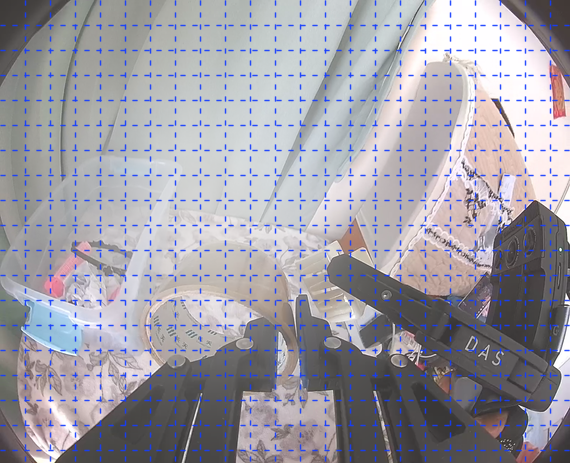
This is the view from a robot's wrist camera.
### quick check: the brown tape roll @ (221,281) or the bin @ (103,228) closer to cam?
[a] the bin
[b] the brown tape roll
[b]

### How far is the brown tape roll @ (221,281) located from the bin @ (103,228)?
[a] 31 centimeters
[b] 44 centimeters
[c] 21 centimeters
[b]

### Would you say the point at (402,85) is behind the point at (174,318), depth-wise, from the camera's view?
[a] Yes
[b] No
[a]

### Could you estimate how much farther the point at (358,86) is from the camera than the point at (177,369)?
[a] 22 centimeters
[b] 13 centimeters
[a]

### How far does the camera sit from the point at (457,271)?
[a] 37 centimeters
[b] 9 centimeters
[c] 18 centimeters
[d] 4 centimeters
[a]

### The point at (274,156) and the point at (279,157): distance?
1 centimeter

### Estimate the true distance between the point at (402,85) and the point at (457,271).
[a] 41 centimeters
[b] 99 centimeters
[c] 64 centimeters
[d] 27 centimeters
[a]

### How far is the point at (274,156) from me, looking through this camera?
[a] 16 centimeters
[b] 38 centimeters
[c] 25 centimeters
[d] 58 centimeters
[b]

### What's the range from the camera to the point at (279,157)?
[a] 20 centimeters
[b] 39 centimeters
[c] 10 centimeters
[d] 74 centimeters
[b]

